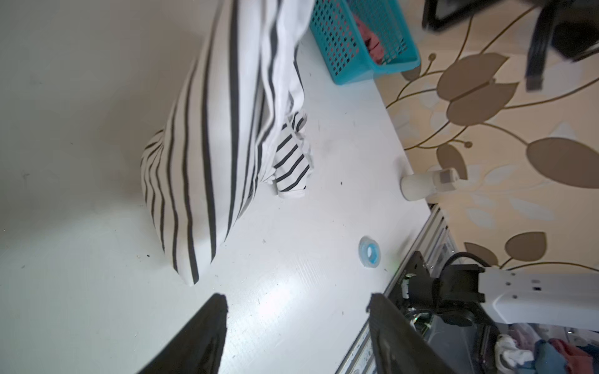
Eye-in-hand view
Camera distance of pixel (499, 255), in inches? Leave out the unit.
23.0
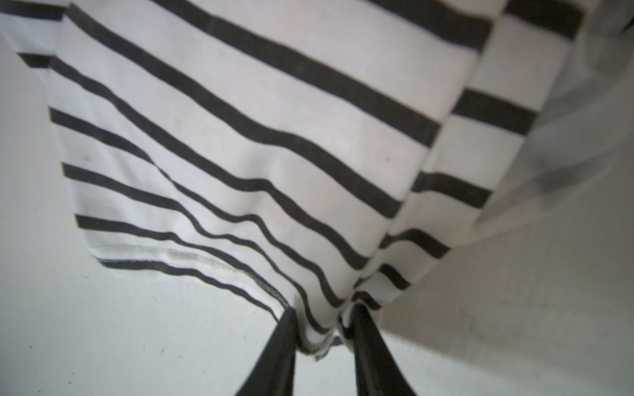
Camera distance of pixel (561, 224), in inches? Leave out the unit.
3.1
